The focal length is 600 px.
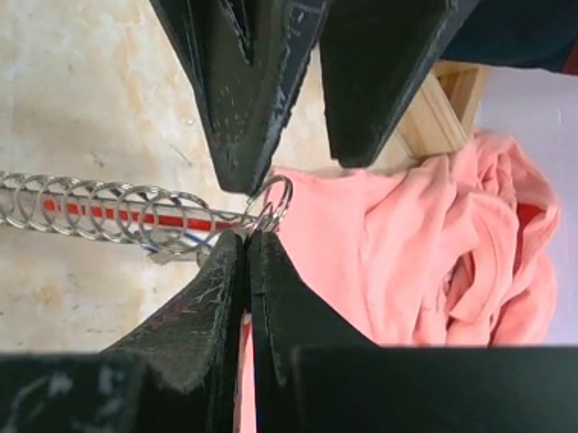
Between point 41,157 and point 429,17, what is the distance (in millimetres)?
205

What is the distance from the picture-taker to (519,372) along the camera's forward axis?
35mm

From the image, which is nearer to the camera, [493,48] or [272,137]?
[272,137]

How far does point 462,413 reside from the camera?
0.033 meters

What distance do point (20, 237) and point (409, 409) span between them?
10.48 inches

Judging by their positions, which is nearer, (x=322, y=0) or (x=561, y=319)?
(x=322, y=0)

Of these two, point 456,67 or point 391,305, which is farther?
point 456,67

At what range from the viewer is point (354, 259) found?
1.428ft

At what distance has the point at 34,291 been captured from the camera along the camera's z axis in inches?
10.66

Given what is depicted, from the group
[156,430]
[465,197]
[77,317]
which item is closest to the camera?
[156,430]

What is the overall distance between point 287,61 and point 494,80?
0.606 meters

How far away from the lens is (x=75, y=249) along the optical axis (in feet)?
0.943

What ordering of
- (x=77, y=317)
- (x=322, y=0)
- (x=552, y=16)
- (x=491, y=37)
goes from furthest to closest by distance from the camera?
(x=491, y=37) > (x=552, y=16) > (x=77, y=317) > (x=322, y=0)

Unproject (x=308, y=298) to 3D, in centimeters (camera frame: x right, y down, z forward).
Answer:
(0.3, 1.3, 10.0)

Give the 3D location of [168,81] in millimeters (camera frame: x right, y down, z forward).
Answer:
(-69, -77, 335)

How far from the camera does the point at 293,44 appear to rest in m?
0.114

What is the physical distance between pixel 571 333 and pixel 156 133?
472 mm

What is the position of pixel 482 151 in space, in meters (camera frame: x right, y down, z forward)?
(0.192, -0.065, 0.595)

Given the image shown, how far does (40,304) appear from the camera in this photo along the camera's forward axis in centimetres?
27.3

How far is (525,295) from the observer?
57.3cm

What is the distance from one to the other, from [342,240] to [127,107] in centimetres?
18.4

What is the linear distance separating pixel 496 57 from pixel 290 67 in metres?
0.296

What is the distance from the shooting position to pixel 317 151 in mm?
441
